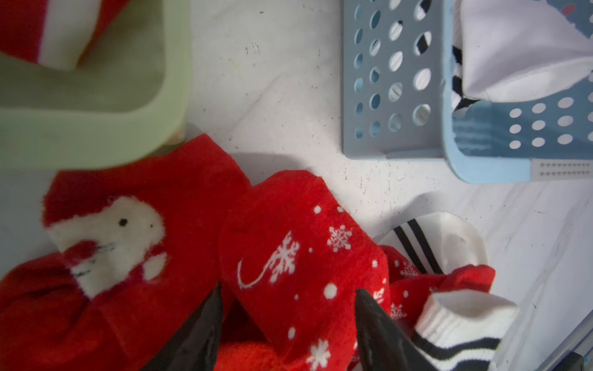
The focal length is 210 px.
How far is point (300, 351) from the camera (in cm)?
9.5
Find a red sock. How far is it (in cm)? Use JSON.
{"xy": [288, 251], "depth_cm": 10.4}
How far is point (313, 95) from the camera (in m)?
0.153
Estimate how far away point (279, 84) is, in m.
0.144
